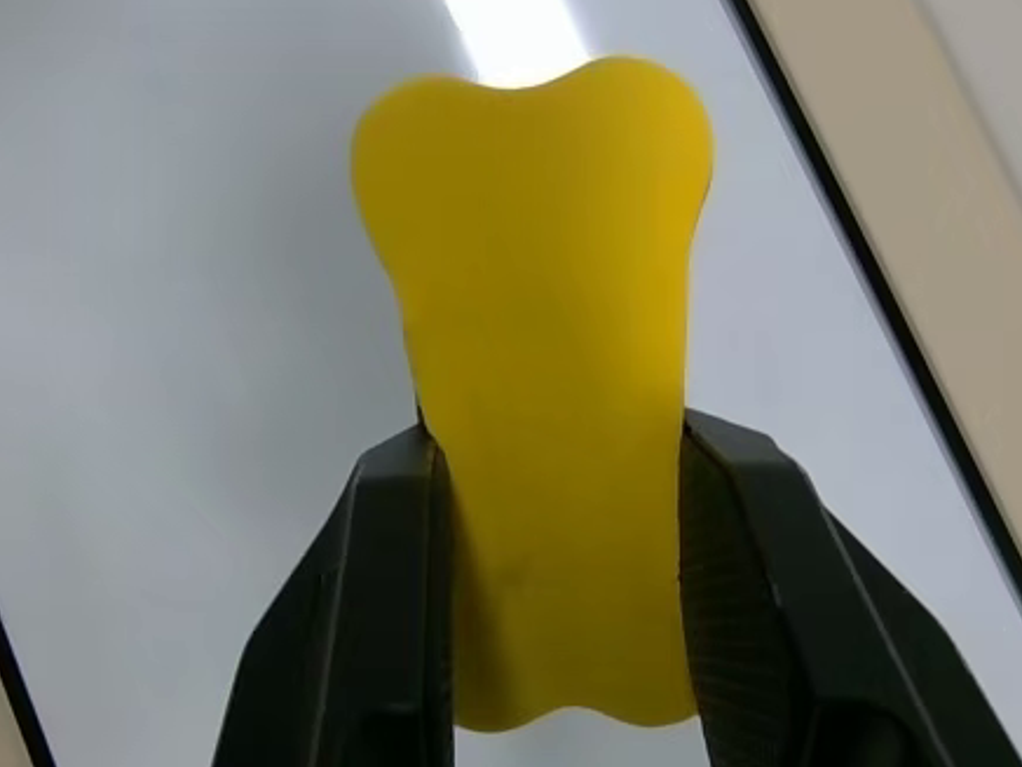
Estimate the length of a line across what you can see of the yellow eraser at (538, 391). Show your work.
True size: about 6.4 cm
Opposite edges: (529, 88), (548, 711)
Size in the image = sqrt((548 - 529)^2 + (711 - 88)^2) = 623 px
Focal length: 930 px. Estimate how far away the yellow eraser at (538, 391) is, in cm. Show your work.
Depth = focal length * true size / size in the image = 930 * 6.4 / 623 = 9.6 cm
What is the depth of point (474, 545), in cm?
9.2
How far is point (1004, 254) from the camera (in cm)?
20.1
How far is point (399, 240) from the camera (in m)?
0.09
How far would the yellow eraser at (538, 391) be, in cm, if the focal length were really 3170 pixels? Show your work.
Depth = focal length * true size / size in the image = 3170 * 6.4 / 623 = 32.6 cm
